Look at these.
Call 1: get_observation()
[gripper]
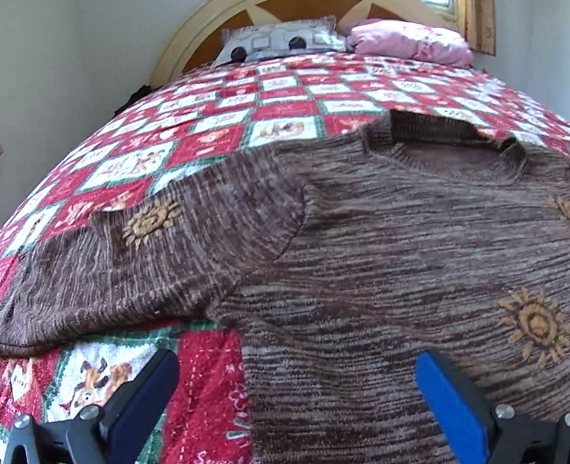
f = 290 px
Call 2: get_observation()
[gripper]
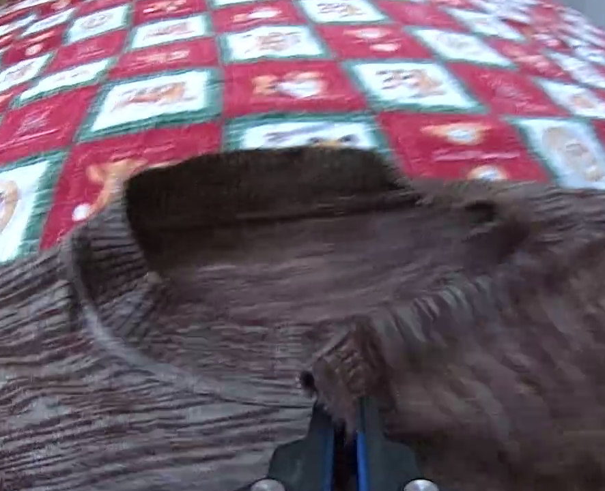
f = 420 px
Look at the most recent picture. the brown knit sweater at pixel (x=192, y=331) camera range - 14.7 centimeters
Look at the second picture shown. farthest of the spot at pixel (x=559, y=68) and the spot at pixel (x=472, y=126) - the spot at pixel (x=559, y=68)
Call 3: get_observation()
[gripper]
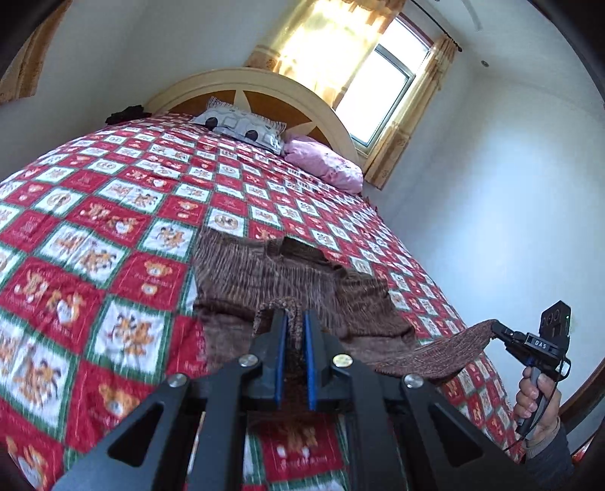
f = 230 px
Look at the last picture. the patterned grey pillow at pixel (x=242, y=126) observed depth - 124.3 centimeters
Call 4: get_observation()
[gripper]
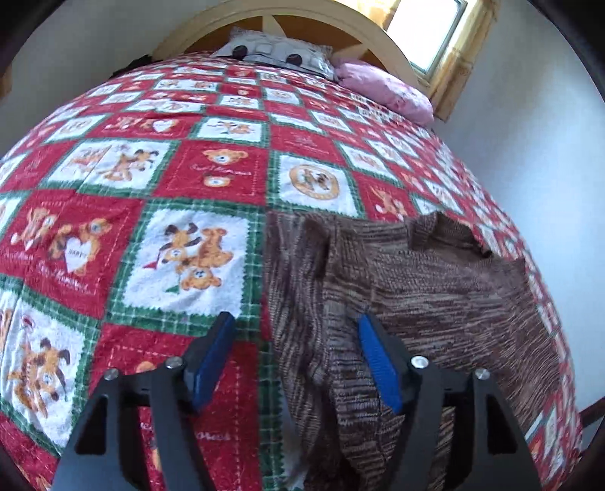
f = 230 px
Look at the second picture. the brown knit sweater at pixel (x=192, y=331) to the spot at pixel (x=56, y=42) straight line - 46.9 centimeters
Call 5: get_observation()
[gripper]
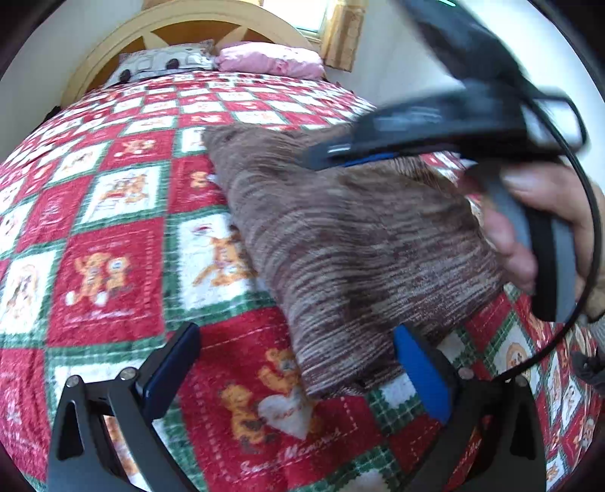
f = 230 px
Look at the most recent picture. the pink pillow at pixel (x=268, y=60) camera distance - 85.0 centimeters
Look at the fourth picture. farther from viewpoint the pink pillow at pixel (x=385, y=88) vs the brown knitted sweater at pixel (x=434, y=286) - the pink pillow
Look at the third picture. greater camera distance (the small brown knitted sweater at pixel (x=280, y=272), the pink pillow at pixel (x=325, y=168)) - the pink pillow
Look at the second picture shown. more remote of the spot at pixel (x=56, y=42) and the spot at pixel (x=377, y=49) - the spot at pixel (x=56, y=42)
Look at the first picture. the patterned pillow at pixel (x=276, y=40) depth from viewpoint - 109.1 centimeters
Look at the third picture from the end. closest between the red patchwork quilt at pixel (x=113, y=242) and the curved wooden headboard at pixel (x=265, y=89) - the red patchwork quilt
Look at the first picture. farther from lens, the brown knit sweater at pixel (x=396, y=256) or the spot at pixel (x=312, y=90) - the spot at pixel (x=312, y=90)
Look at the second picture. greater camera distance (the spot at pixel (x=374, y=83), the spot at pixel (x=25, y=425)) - the spot at pixel (x=374, y=83)
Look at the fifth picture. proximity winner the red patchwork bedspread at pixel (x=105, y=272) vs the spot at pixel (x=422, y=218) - the red patchwork bedspread at pixel (x=105, y=272)
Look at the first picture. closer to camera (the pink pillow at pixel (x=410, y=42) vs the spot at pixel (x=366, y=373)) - the spot at pixel (x=366, y=373)
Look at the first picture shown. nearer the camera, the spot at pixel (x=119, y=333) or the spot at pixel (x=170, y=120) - the spot at pixel (x=119, y=333)
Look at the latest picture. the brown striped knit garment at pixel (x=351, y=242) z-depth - 13.0 centimeters
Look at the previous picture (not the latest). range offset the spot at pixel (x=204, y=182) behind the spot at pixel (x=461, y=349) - 4.1 centimeters
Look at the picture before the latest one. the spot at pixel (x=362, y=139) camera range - 39.3 centimeters
